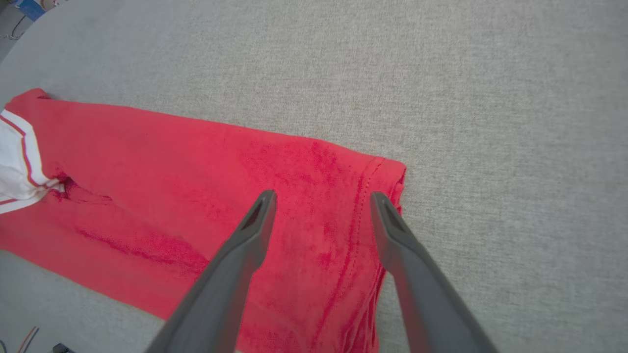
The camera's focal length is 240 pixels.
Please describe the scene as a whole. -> A red piece of fabric, apparently folded, extends from the left edge towards the lower middle of a grey, textured surface, and a white section with red stripes is visible at its left end. Two dark gripper fingers reach in from the bottom of the view, over the right end of the fabric. A small blue object is partly visible in the upper left corner, and some thin items appear in the lower left corner.
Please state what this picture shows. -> The picture shows a red cloth with a white section at one end lying on a grey surface, with two dark gripper fingers positioned over it.
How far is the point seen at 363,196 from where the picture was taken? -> 12.5 cm
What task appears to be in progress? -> Handling or folding a cloth
